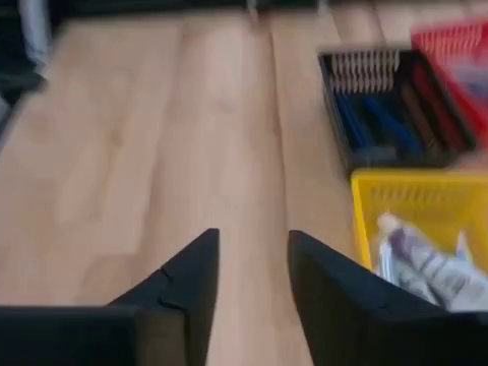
Question: Which direction and how far sideways to align the fingertips with the black bin near <392, 109> (centimetres)? Answer in JSON. Positive means right.
Answer: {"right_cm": 17.1}

Question: How far in the gripper's pointing direction does the black bin near <392, 109> lie beyond the fingertips (centimetres)? Answer in JSON.
Answer: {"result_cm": 27.5}

Question: If I want the jaws centered on the black bin near <392, 109> vertically in the wrist view, how far up or down do I go (centimetres)? Answer in JSON. Positive means down.
Answer: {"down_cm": -0.5}

